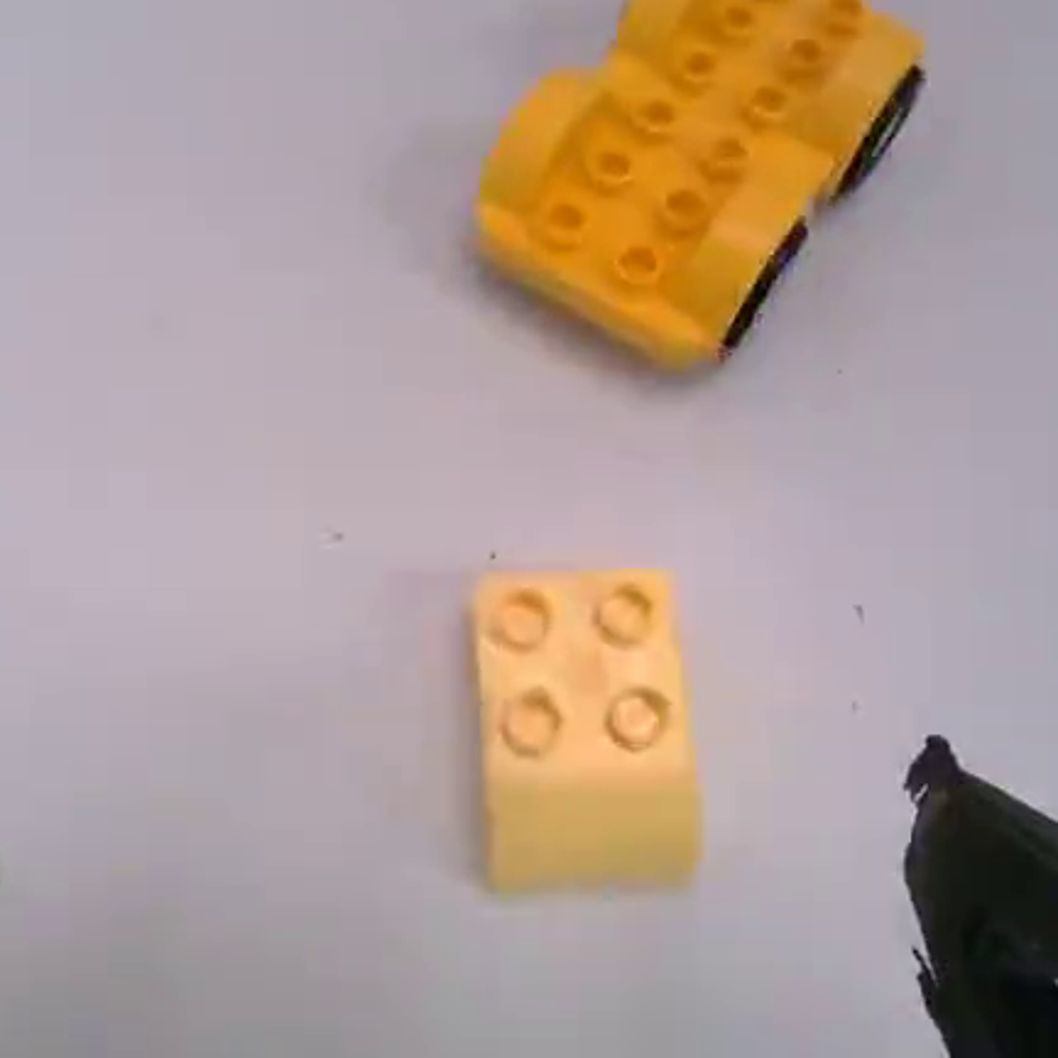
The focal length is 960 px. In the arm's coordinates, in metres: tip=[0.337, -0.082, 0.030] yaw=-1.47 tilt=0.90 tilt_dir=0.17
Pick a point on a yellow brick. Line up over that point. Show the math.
Yellow brick: pixel (586, 750)
Going straight down, the gripper lands at: (481, 861)
Gap right in the image: about 0.017 m
Gap up in the image: about 0.015 m
Image right, in the arm's axes = (cos(yaw), sin(yaw)) = (cos(-1.47), sin(-1.47)) = (0.101, -0.995)
Image up, in the arm's axes = (-sin(yaw), cos(yaw)) = (0.995, 0.101)
Move = gap right * image right + gap up * image up = 0.017 * (0.101, -0.995) + 0.015 * (0.995, 0.101) = (0.017, -0.015) m
Target = tip + move = (0.337, -0.082) + (0.017, -0.015) = (0.354, -0.097) m
Length of the move = sqrt(0.017^2 + (-0.015)^2) = 0.023 m
Lined up before moving (within 0.02 m)? 0.023 >= 0.02, so no
